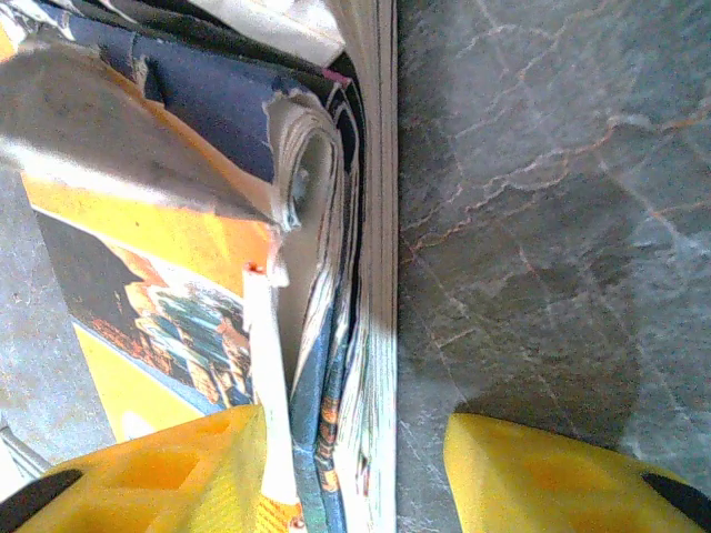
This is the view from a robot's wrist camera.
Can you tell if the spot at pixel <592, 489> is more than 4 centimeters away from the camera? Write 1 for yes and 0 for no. 1
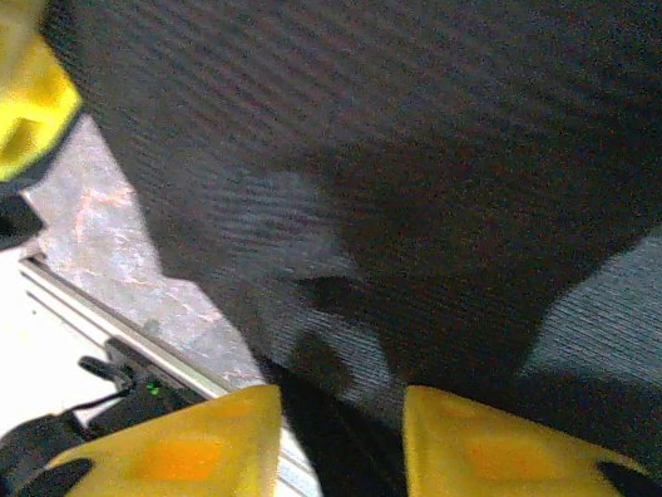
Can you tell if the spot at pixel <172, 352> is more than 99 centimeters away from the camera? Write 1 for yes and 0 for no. 0
